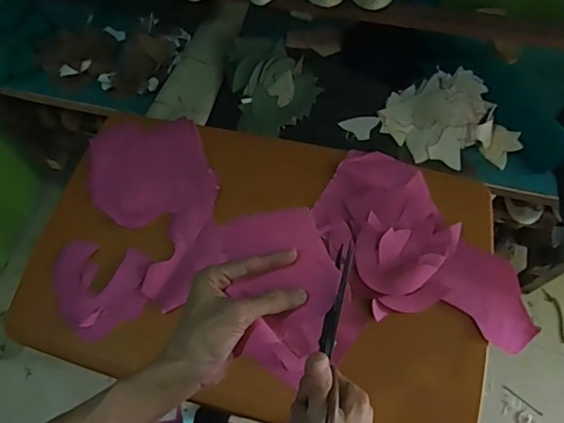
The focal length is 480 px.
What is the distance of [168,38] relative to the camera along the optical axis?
3.563 feet

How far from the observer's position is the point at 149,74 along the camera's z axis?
41.59 inches

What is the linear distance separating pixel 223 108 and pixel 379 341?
0.57m

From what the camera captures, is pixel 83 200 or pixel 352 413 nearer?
pixel 352 413

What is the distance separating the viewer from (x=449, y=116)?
0.99m

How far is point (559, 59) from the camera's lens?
112.8cm

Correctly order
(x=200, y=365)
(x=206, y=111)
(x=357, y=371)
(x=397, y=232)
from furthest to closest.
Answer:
1. (x=206, y=111)
2. (x=397, y=232)
3. (x=357, y=371)
4. (x=200, y=365)

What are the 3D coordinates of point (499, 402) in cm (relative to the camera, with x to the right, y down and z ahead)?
(59.5, 52.8, 136.5)

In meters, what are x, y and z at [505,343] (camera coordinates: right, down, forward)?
(0.331, 0.199, 0.744)

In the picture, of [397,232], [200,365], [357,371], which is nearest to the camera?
[200,365]

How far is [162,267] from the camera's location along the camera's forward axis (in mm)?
781

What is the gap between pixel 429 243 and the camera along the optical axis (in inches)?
31.33

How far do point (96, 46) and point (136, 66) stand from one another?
17.3 centimetres

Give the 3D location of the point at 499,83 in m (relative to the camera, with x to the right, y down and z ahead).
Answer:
(0.464, -0.274, 1.089)

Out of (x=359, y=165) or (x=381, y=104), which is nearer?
(x=359, y=165)

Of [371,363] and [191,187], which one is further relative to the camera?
[191,187]

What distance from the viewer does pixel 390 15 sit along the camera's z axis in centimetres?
89.4

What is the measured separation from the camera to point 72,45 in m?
1.14

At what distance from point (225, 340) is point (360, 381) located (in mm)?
371

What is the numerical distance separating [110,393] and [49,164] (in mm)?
1229

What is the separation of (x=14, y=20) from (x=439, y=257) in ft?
3.62

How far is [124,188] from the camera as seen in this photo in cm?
83.1

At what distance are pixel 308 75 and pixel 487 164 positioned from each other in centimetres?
41.0
